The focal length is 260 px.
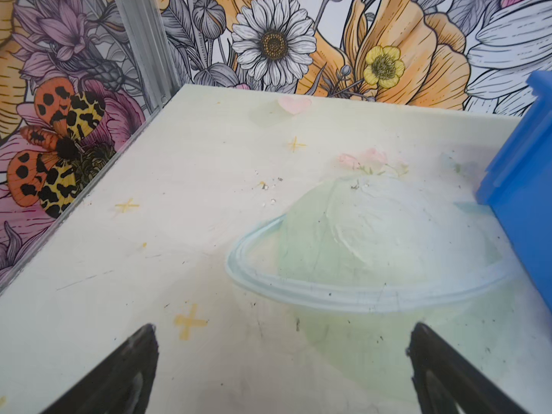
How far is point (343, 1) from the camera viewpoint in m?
0.33

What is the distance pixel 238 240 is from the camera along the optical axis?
0.785 ft

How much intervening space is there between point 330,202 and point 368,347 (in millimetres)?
128

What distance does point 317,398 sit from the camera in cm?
16.5

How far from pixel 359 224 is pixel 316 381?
0.13 m

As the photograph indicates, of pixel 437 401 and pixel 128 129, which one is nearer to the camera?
pixel 437 401

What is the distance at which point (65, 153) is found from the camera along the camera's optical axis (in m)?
0.32

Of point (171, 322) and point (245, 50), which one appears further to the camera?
point (245, 50)

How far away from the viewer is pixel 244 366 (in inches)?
7.00

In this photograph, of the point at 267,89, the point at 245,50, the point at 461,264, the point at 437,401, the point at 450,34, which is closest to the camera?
the point at 437,401

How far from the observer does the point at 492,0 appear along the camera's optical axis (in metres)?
0.29

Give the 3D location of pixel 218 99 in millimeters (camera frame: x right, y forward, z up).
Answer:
(-89, 400, 157)

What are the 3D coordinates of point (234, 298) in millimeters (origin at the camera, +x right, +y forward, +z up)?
(-32, 207, -66)

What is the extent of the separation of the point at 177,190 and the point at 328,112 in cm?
23.2

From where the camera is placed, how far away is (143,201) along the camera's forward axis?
0.27 metres

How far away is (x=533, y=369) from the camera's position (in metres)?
0.17

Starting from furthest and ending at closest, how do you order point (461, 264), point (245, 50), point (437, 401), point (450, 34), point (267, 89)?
point (267, 89) > point (245, 50) > point (450, 34) > point (461, 264) > point (437, 401)

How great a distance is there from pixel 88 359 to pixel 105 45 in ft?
1.18

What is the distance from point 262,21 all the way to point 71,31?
23.7cm

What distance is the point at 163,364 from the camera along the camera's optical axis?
0.592ft

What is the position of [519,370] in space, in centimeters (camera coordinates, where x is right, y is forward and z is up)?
(16.1, 16.7, -10.1)

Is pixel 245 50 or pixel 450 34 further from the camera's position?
pixel 245 50

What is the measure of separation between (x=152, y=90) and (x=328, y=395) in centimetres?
47.9
